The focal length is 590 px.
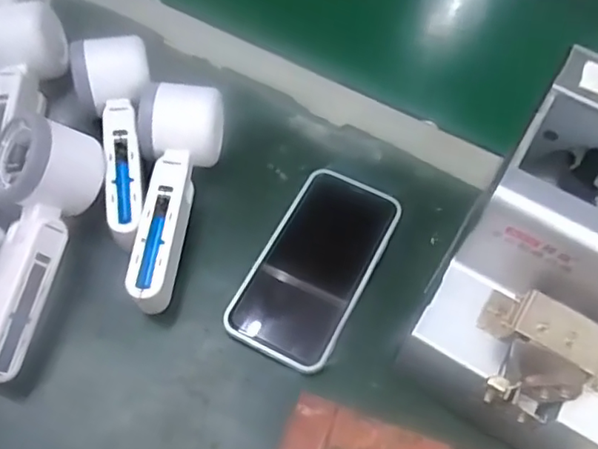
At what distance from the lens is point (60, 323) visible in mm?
379

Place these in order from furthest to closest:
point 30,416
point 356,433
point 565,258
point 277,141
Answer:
point 277,141, point 30,416, point 356,433, point 565,258

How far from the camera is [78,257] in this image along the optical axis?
0.39m

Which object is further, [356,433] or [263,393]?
[263,393]

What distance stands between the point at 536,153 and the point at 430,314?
0.12m

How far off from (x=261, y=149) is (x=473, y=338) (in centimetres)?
22.6

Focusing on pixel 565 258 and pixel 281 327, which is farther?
pixel 281 327

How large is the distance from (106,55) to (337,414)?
0.30 metres

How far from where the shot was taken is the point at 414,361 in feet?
1.24

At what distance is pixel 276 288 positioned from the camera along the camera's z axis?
1.320 feet

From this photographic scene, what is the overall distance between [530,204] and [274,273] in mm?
184

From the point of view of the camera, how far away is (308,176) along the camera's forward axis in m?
0.45

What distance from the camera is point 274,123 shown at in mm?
469

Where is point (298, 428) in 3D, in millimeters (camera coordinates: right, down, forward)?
(0, 114, 328)

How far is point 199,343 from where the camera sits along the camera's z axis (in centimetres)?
39.0

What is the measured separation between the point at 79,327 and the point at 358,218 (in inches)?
7.98

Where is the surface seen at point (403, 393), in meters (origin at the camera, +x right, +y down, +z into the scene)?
(0.066, 0.107, 0.374)

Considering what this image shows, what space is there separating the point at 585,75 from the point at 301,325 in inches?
8.86

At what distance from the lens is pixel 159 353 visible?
389 millimetres

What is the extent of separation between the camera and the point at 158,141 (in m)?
0.41

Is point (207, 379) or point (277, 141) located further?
point (277, 141)

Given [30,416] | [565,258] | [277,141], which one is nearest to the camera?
[565,258]

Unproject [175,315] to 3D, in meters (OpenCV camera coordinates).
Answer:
(-0.084, 0.062, 0.402)
